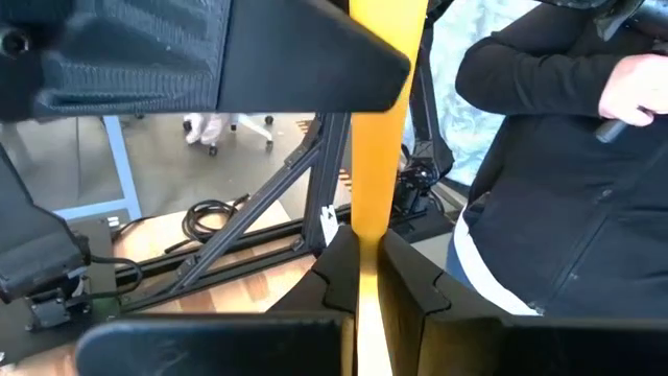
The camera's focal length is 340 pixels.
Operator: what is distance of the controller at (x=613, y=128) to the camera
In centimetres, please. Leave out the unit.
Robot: 42.4
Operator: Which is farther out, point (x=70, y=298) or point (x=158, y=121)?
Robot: point (x=158, y=121)
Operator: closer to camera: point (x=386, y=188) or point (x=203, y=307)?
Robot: point (x=386, y=188)
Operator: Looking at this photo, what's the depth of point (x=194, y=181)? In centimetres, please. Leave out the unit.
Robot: 187.8
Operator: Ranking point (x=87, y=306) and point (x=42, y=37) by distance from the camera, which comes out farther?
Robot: point (x=87, y=306)
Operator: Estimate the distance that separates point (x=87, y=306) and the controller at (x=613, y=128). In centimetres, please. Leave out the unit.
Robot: 71.7
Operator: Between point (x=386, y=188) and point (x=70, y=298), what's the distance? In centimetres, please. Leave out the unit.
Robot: 49.7
